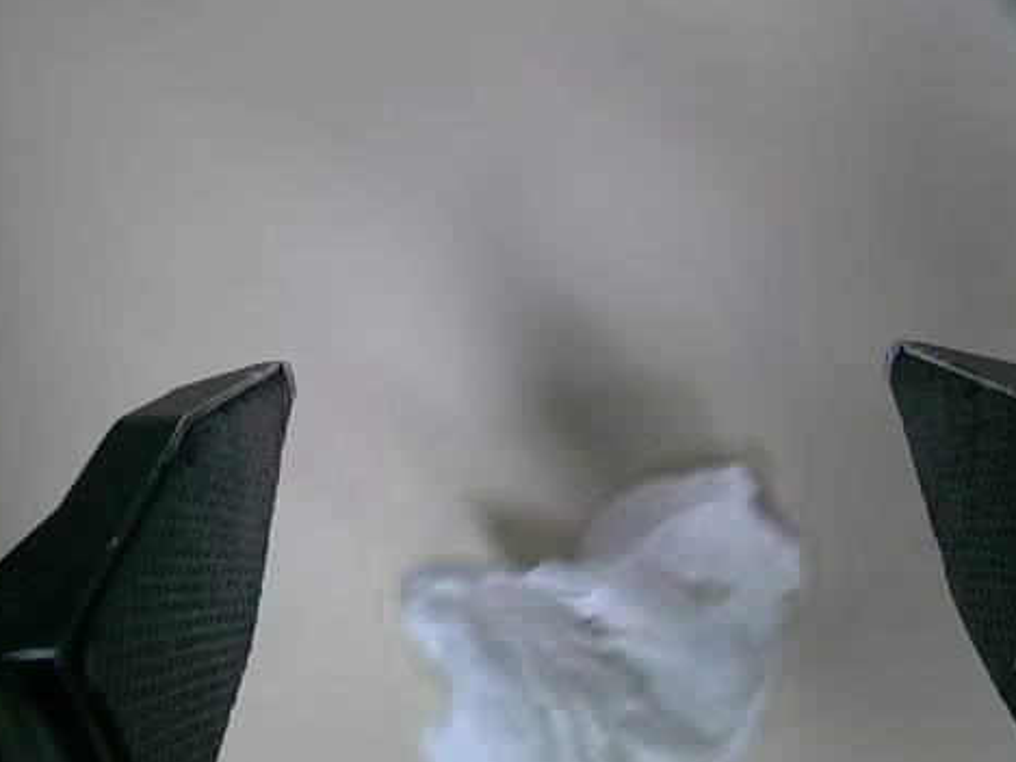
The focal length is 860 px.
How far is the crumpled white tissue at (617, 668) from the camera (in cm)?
15.1
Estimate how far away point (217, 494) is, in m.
0.08
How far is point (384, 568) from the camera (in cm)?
15.8
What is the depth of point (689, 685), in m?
0.15
